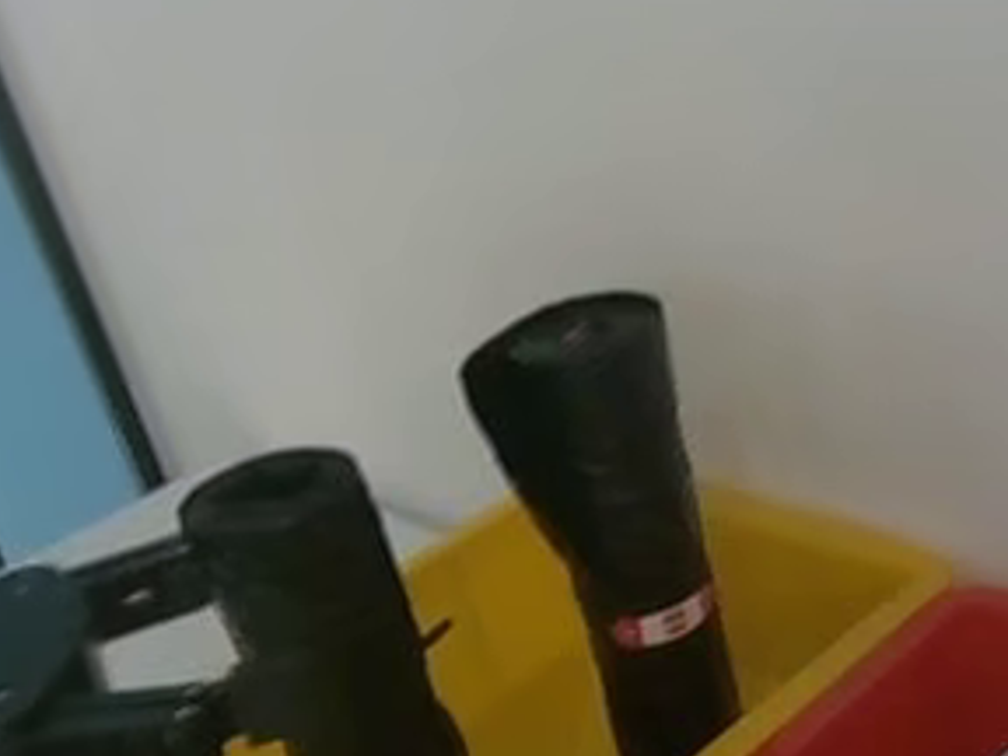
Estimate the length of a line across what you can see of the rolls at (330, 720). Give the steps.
True size ≈ 5.0 cm
Edges: (255, 741), (434, 692)
Apparent size = sqrt((434 - 255)^2 + (741 - 692)^2) = 186 px
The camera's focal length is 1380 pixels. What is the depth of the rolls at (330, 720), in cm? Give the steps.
Depth = focal length * true size / apparent size = 1380 * 5.0 / 186 = 37.1 cm
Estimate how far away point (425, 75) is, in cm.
51.0
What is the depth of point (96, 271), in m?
0.844
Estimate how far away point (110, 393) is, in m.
0.896
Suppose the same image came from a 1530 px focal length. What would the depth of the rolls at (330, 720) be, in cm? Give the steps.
Depth = focal length * true size / apparent size = 1530 * 5.0 / 186 = 41.1 cm
